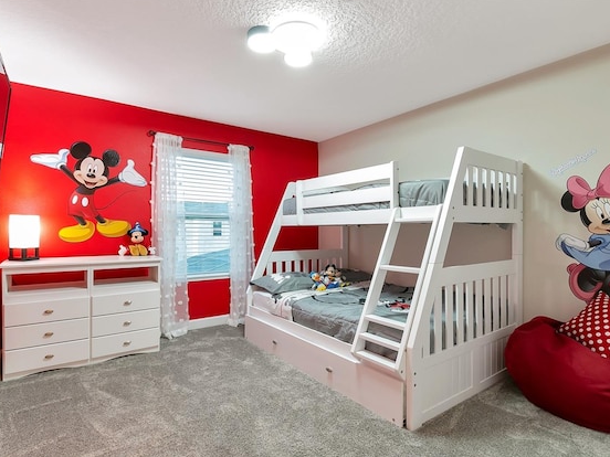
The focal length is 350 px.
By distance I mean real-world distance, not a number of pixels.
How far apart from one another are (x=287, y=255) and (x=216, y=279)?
83 centimetres

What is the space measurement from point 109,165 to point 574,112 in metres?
3.67

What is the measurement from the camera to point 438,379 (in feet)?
6.72

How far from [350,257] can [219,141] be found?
1.99m

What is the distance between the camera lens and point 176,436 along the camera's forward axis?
70.3 inches

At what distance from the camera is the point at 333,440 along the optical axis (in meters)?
1.78

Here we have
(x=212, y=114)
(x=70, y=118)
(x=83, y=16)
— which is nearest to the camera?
(x=83, y=16)

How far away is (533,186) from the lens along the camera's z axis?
262 cm

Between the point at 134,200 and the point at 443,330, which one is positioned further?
the point at 134,200

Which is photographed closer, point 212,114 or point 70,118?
point 70,118

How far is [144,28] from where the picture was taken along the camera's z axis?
198cm

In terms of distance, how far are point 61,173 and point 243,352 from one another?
86.1 inches

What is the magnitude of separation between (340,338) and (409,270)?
65 cm

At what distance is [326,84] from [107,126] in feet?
6.59

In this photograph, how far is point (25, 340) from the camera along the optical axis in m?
2.39

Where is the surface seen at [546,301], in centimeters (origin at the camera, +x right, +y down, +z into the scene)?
(171, 52, 256)

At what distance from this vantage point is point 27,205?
279 cm

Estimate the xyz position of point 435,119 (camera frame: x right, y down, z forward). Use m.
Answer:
(1.19, -0.99, 3.24)

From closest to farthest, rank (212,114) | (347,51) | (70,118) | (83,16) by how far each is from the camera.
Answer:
(83,16)
(347,51)
(70,118)
(212,114)

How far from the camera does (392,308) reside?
2.50 meters

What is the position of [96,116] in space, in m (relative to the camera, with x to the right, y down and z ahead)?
(-1.87, -1.00, 3.09)

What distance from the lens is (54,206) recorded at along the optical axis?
2.91 metres

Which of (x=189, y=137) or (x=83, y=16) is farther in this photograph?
(x=189, y=137)
